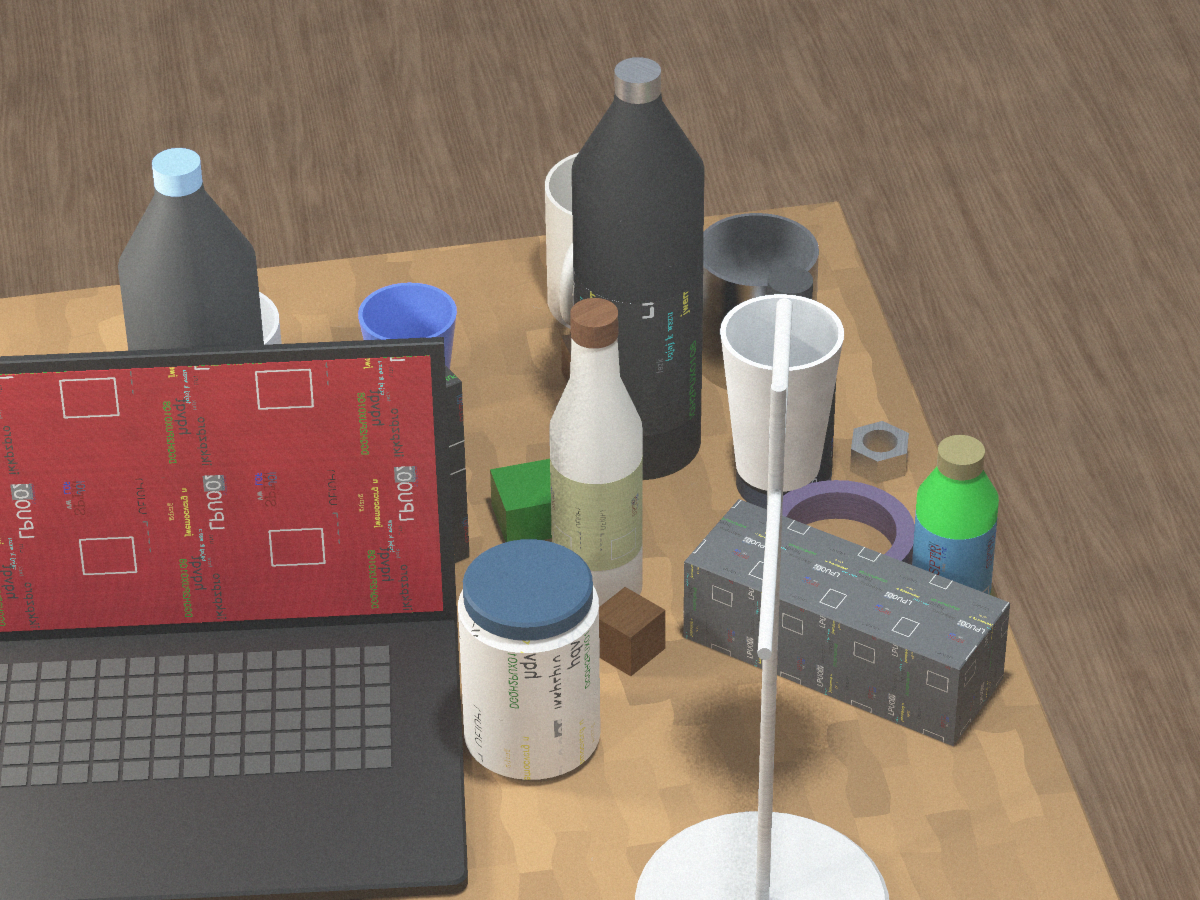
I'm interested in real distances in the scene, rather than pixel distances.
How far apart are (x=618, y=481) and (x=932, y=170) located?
1.84 metres

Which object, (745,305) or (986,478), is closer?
(745,305)

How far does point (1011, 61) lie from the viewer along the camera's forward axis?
162.63 inches

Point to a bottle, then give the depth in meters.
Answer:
[598,457], 2.174 meters

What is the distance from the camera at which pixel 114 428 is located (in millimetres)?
2143

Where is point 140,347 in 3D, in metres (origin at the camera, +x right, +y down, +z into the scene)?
(-0.294, -0.066, 2.182)

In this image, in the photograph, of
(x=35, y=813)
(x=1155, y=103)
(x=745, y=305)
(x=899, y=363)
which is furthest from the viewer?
(x=1155, y=103)

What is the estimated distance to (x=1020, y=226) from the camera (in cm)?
387.3

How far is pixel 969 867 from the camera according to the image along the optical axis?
208.6 cm

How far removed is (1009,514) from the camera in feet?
11.46

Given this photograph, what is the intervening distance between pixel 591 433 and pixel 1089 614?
1317mm

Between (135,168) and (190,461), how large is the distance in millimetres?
1868

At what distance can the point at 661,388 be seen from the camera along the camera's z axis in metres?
2.32

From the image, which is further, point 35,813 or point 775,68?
point 775,68

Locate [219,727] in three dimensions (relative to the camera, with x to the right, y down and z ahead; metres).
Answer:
(-0.242, 0.176, 2.166)

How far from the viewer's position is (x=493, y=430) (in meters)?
2.41

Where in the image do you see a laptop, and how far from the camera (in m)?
(229, 625), 2.234 m

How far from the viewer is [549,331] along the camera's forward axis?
2.50 meters

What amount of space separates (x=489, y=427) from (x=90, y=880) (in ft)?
1.64
